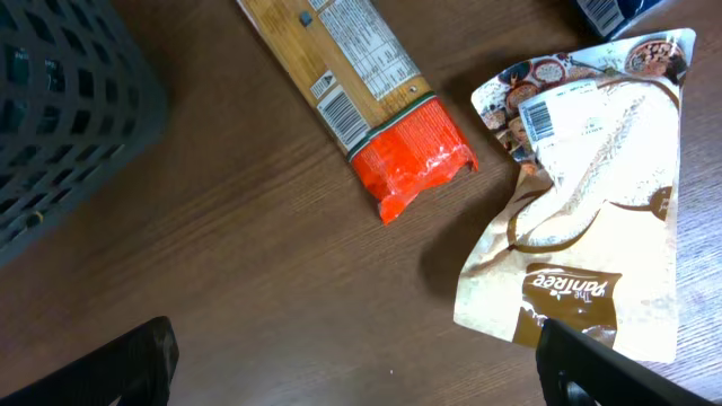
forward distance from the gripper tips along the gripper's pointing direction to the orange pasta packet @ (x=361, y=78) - 0.215 m
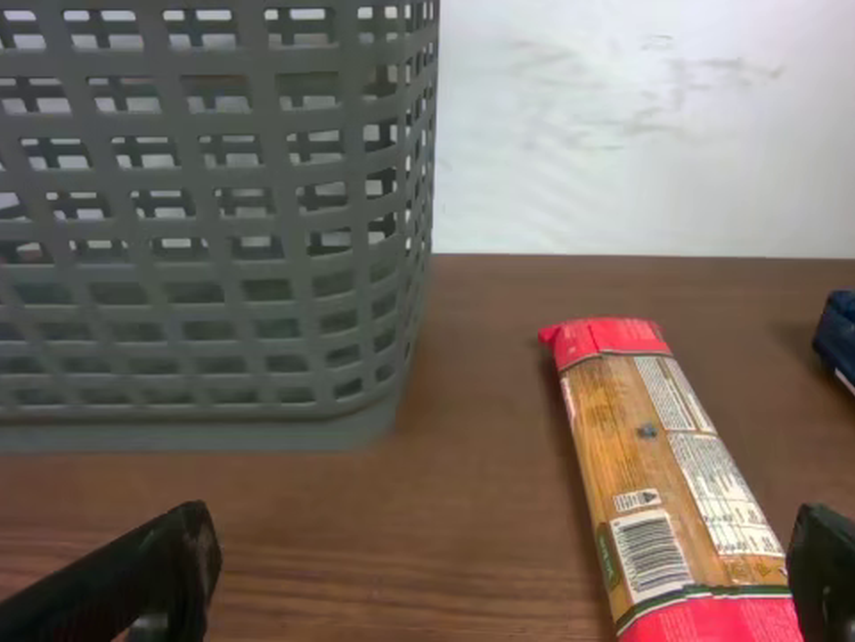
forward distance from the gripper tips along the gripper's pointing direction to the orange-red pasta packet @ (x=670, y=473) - 0.166 m
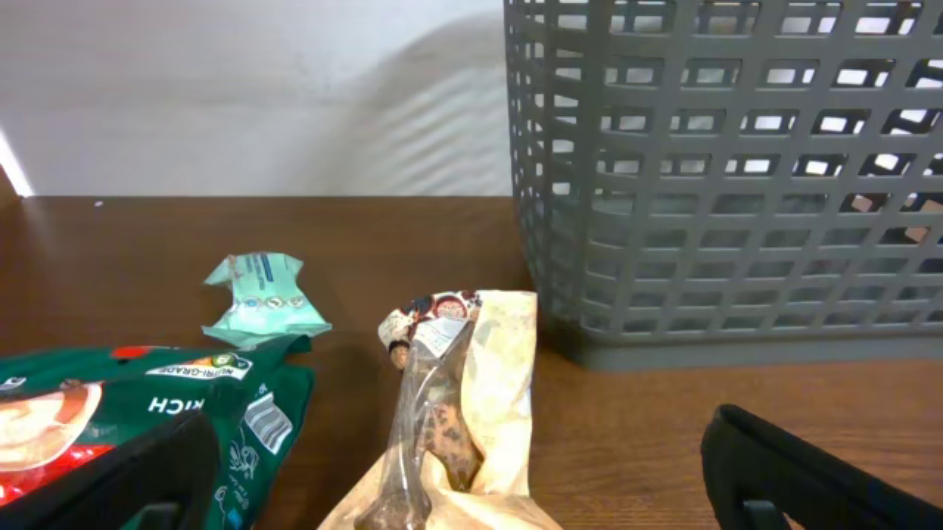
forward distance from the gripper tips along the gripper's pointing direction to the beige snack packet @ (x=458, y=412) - 0.114 m
